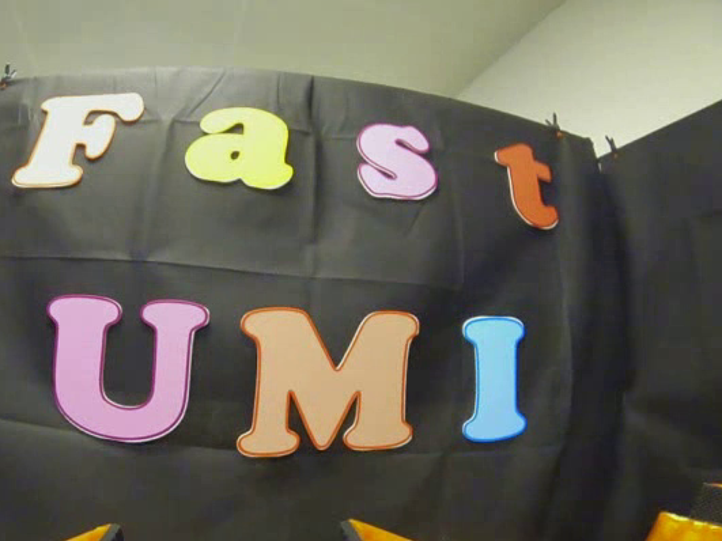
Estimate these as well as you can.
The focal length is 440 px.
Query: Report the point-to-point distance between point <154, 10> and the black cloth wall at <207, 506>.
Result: 2298 millimeters.
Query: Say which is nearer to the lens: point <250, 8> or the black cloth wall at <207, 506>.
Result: The black cloth wall at <207, 506>.
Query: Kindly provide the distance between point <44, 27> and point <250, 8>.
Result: 1095 millimeters.
